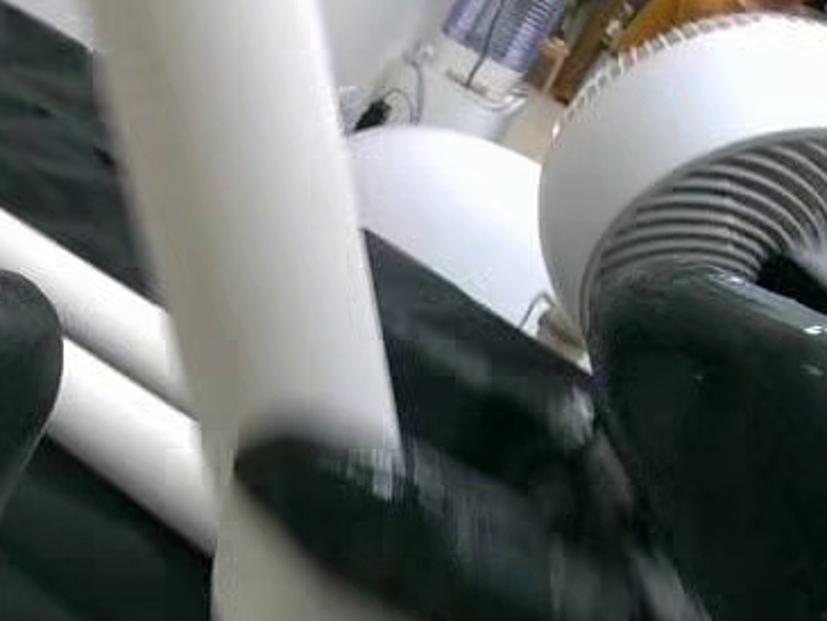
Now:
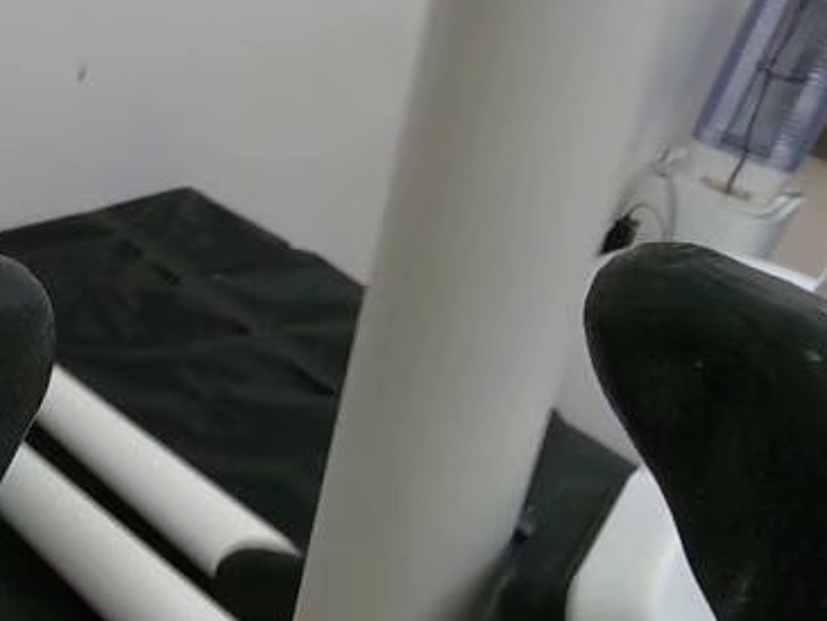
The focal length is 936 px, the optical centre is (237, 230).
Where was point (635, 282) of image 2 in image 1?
on the gripper
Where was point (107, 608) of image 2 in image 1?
out of view
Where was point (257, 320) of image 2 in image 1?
[59, 109]
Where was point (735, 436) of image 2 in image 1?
on the gripper
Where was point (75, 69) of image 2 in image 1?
out of view
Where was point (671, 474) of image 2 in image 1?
on the gripper
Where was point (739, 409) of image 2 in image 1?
on the gripper
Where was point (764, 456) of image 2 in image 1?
on the gripper
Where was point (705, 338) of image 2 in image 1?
on the gripper
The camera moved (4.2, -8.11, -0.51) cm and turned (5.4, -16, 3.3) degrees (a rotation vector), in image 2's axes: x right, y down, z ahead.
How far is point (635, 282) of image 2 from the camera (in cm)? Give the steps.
Match in image 1: it moves with the camera, so can't triangulate
Depth by eye ≈ 9.6 cm
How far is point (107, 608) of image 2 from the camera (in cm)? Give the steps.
Match in image 1: out of view, so can't triangulate
Depth by eye ≈ 37.5 cm
